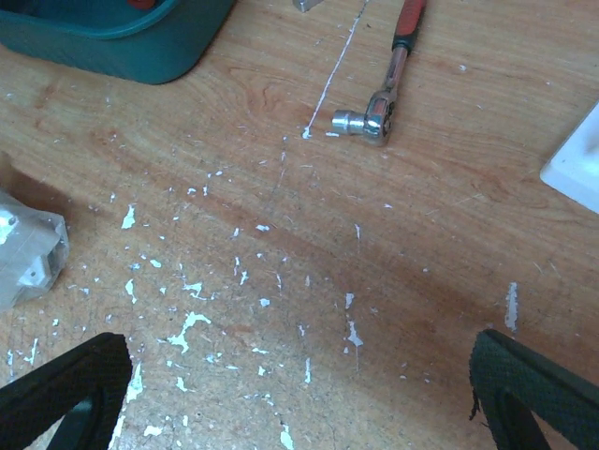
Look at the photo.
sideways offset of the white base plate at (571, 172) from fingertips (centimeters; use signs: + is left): -15.7
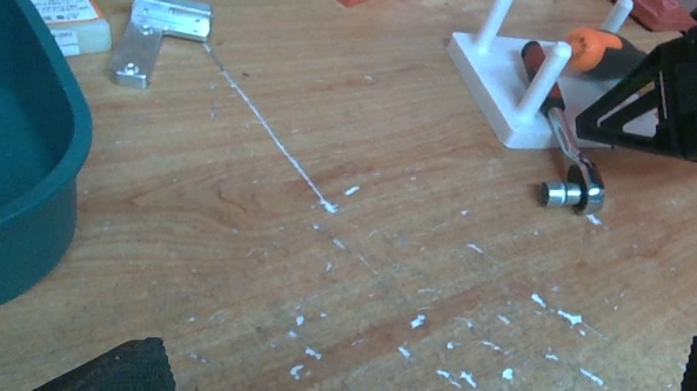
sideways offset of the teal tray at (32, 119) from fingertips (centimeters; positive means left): +18.7
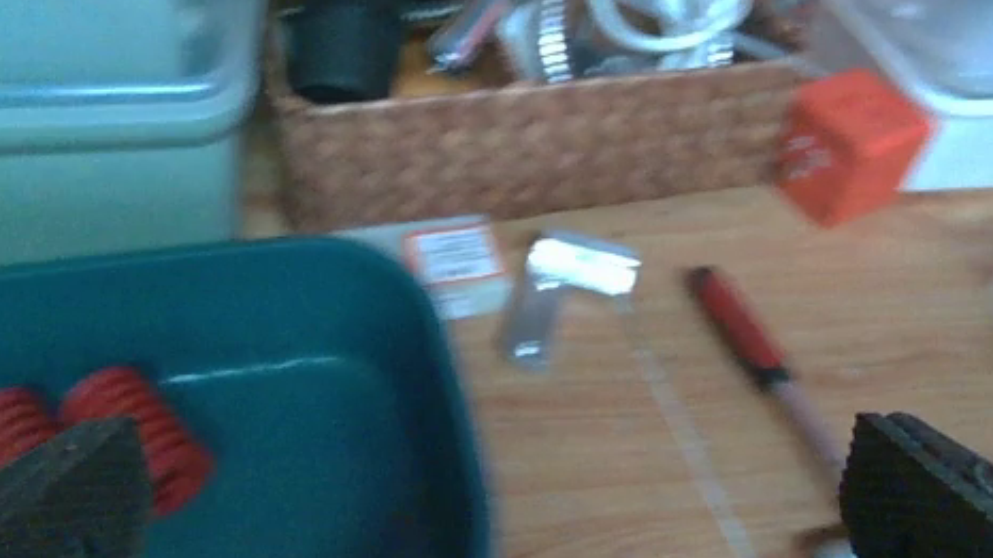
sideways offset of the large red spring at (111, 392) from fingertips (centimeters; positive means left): +14.0
